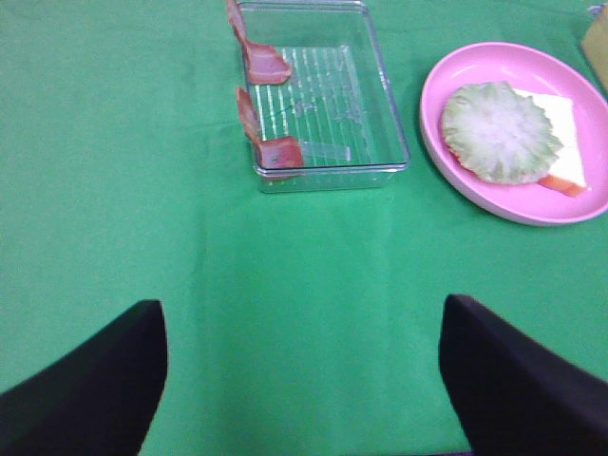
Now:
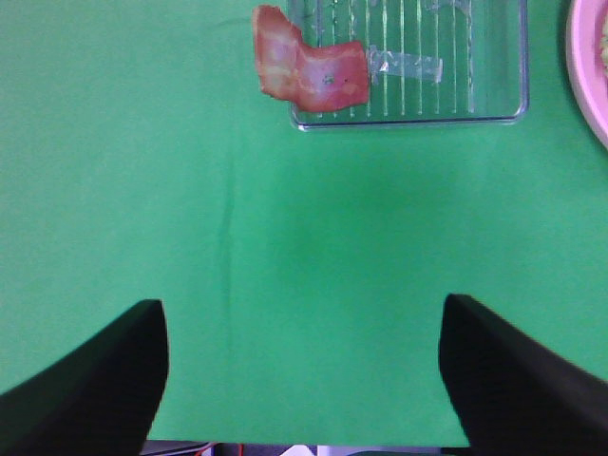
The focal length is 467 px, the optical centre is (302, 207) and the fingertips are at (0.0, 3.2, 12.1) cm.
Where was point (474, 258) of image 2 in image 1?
[394, 275]
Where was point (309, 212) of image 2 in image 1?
[266, 247]
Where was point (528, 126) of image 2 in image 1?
[413, 189]
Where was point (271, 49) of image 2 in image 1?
[247, 114]
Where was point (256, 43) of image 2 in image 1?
[238, 107]
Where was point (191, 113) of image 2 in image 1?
[171, 180]
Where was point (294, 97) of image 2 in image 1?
[258, 148]
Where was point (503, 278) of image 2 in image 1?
[418, 288]
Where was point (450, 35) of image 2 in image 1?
[351, 134]
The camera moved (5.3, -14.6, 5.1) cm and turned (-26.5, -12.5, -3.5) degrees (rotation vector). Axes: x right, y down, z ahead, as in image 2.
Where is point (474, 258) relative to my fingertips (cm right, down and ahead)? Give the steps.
In image 1: (394, 275)
Lens distortion: small
Corrected for the turn = (394, 275) rotated by (26.5, 12.5, 3.5) degrees = (517, 59)
Disparity in y = 59 - 258 = -199 px
Pixels from centre = 59 - 207 = -148 px
Depth = (focal length · move down - pixels from centre · move ahead) / disparity = (467 · (-14.6) - (-148) · 5.1) / (-199) = (-6818.2 - (-754.8)) / (-199) = -6063.4 / (-199) = 30.5 cm
Right of the camera = (x - centre x) · depth / focal length = (474 - 302) · 30.5 / 467 = 11.2 cm
Down from the camera = (y - centre y) · depth / focal length = (258 - 207) · 30.5 / 467 = 3.3 cm
Offset = (right, down, depth) - fingertips = (11.2, 3.3, 30.5) - (0.0, 3.2, 12.1) = (11.2, 0.1, 18.4) cm
Is that point where the fingertips would close? no
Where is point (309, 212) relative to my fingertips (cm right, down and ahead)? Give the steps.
In image 1: (266, 247)
Lens distortion: small
Corrected for the turn = (266, 247) rotated by (26.5, 12.5, 3.5) degrees = (376, 22)
Disparity in y = 22 - 212 = -190 px
Pixels from centre = 22 - 207 = -185 px
Depth = (focal length · move down - pixels from centre · move ahead) / disparity = (467 · (-14.6) - (-185) · 5.1) / (-190) = (-6818.2 - (-943.5)) / (-190) = -5874.7 / (-190) = 30.9 cm
Right of the camera = (x - centre x) · depth / focal length = (309 - 302) · 30.9 / 467 = 0.5 cm
Down from the camera = (y - centre y) · depth / focal length = (212 - 207) · 30.9 / 467 = 0.3 cm
Offset = (right, down, depth) - fingertips = (0.5, 0.3, 30.9) - (0.0, 3.2, 12.1) = (0.5, -2.9, 18.8) cm
Is that point where the fingertips would close? no
